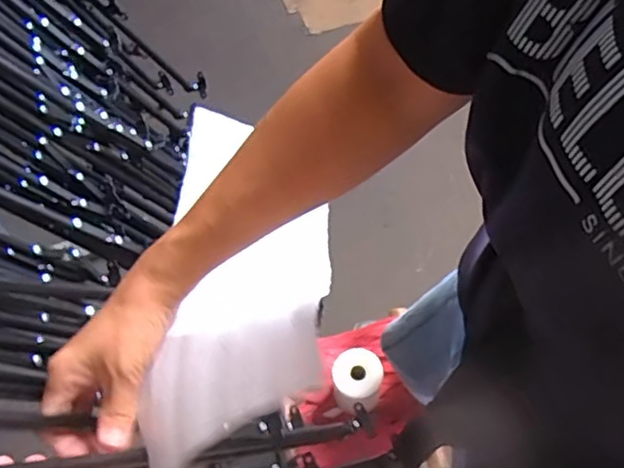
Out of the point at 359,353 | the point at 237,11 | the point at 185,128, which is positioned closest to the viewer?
the point at 185,128

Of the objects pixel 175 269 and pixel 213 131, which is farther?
pixel 213 131

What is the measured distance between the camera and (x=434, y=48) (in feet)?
0.959

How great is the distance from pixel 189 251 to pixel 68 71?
0.345 m

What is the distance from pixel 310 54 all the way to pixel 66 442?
1466mm

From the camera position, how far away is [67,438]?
1.233 feet

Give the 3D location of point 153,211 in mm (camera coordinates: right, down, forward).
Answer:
(-183, -26, 715)

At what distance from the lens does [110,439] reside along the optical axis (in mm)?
358

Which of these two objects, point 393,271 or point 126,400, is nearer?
point 126,400

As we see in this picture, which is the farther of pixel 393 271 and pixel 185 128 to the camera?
pixel 393 271

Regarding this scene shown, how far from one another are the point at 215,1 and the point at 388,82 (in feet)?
5.449

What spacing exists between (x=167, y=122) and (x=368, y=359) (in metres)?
0.476

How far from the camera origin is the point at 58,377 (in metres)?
0.371

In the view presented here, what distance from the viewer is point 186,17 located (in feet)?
6.015

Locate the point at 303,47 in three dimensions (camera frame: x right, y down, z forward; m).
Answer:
(-0.023, -0.507, 1.683)

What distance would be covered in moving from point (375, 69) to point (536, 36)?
0.395ft

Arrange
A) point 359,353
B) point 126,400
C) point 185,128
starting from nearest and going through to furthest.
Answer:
1. point 126,400
2. point 185,128
3. point 359,353

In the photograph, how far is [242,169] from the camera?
0.380 metres

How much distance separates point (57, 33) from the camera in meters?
0.640

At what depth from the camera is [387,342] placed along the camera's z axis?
2.720ft

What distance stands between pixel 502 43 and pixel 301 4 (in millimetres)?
1670

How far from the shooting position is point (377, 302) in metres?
1.406

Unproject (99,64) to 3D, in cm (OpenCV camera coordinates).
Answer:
(-23.5, -18.7, 68.3)
